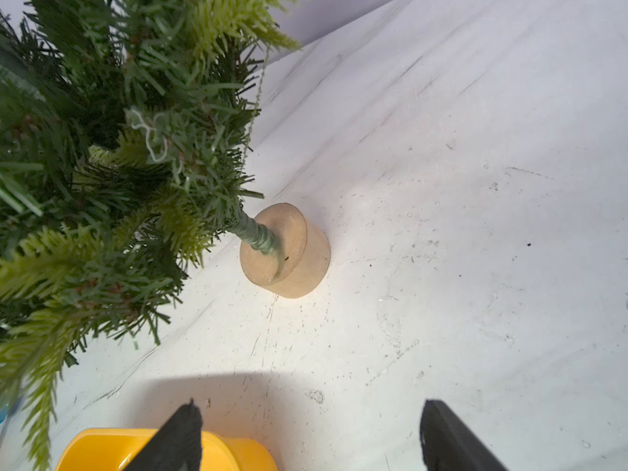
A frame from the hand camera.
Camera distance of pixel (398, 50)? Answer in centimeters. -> Approx. 37.3 cm
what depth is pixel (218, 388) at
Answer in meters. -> Approx. 0.329 m
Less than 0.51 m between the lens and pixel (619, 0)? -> Yes
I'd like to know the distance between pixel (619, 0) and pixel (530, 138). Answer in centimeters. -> Approx. 13.1 cm
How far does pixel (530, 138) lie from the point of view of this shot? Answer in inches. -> Approx. 10.5 in
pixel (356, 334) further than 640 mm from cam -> No
